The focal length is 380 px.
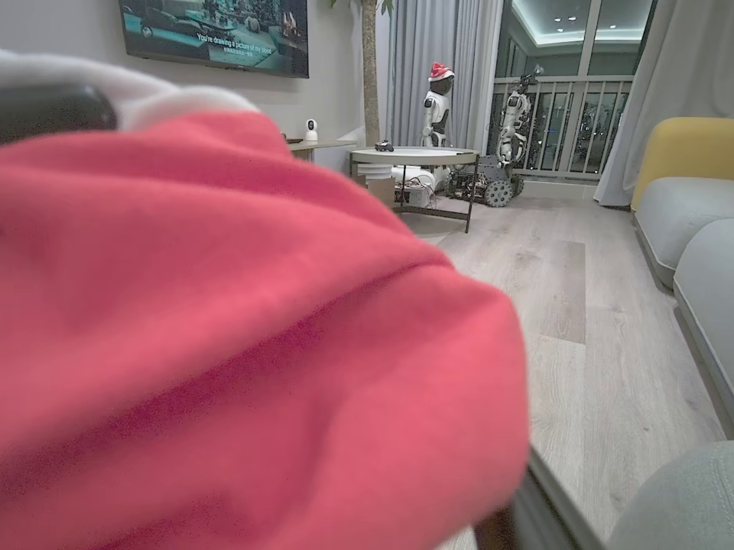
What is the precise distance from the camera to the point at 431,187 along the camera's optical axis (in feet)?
10.68

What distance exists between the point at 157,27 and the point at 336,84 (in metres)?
1.48

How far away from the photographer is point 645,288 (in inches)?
64.43

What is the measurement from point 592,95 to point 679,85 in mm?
666

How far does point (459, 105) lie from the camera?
11.641ft

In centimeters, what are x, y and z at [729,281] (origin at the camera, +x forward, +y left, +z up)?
(103.2, -94.0, -1.7)

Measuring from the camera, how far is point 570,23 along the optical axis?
331.5 cm

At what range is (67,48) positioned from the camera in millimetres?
1327

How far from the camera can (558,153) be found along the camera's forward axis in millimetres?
3566

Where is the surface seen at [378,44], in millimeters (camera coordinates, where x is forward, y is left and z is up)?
(3053, -84, 1834)

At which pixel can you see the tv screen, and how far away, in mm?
(214, 30), 1815 mm

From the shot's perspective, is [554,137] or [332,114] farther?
[554,137]

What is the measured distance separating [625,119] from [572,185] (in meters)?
0.64

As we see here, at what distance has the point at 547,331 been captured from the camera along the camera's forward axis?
4.236 feet

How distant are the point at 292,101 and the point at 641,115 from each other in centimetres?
255.0

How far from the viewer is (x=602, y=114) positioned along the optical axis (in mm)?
3340

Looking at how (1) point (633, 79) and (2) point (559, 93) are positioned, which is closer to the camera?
(1) point (633, 79)

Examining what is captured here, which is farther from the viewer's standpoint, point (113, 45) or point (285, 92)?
point (285, 92)
